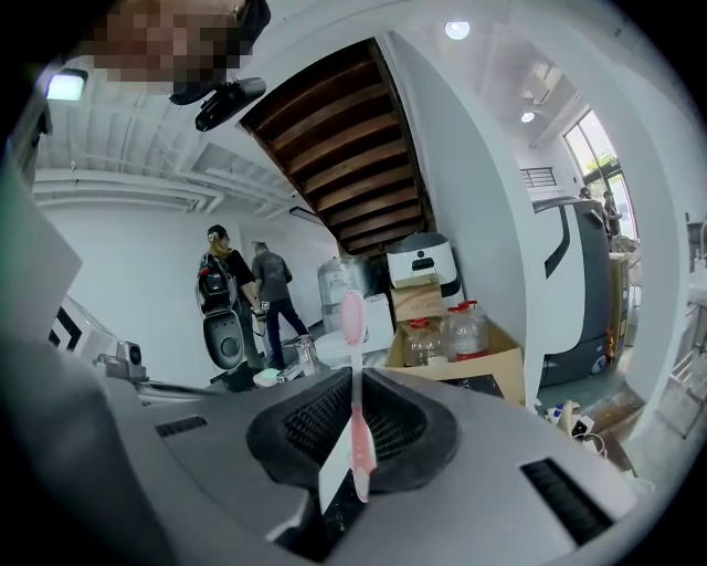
the spot at x=301, y=302 observed depth ... 325 cm
the toothbrush at x=355, y=380 depth from viewpoint ... 10 cm
nearer to lens (the spot at x=249, y=203 / the spot at x=445, y=181) ... the spot at x=445, y=181
the spot at x=365, y=344 depth estimate ... 112 cm
estimated depth of the spot at x=405, y=359 ... 93 cm
farther item, the spot at x=412, y=228 vs the spot at x=386, y=149 ... the spot at x=412, y=228
